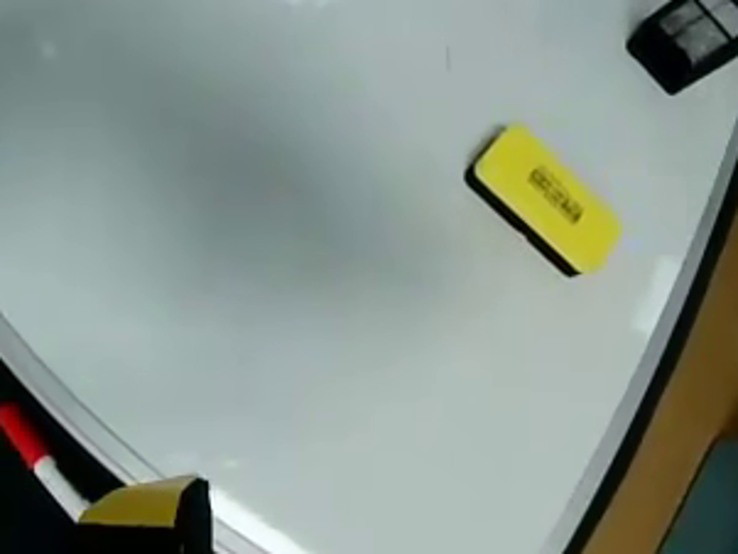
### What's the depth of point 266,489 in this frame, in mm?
approx. 269 millimetres

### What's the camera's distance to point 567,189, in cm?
approx. 32.9 centimetres

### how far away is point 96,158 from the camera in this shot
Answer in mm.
approx. 279 millimetres

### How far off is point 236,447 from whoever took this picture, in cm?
approx. 27.0 centimetres

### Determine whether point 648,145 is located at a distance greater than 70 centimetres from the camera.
no

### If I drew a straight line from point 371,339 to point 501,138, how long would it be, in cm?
approx. 15.5 centimetres

